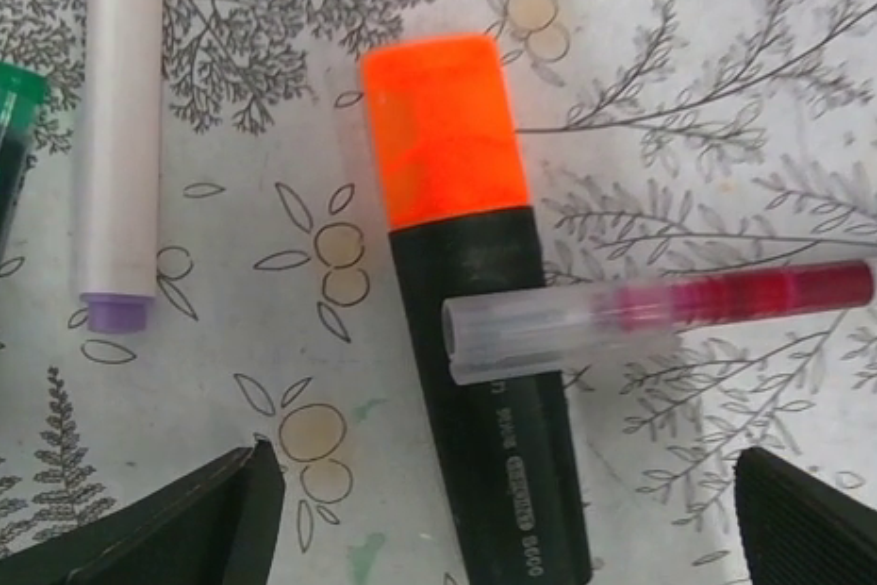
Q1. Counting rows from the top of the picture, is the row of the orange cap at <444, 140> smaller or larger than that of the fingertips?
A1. smaller

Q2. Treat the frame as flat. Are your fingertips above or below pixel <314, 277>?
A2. below

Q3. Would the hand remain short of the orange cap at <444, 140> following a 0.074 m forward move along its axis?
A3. no

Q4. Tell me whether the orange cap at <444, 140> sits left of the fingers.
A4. yes

